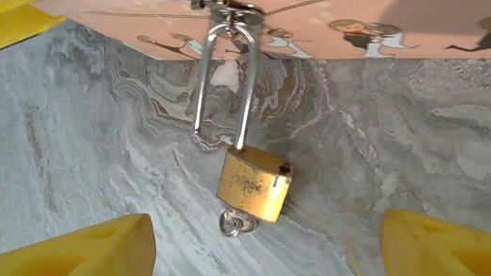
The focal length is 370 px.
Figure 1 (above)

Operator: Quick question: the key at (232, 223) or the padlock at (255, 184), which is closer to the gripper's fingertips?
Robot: the padlock
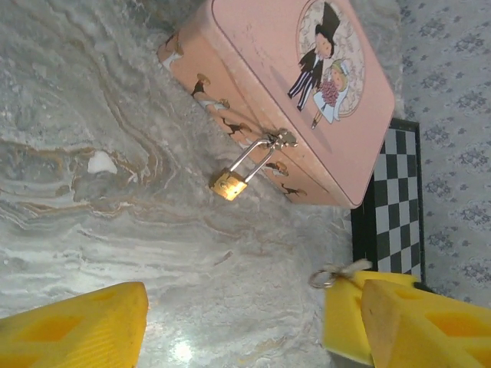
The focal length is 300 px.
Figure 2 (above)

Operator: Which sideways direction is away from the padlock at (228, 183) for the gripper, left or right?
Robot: right
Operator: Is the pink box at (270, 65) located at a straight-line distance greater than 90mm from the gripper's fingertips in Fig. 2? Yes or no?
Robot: yes
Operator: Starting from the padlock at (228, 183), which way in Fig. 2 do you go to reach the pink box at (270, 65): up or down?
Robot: up
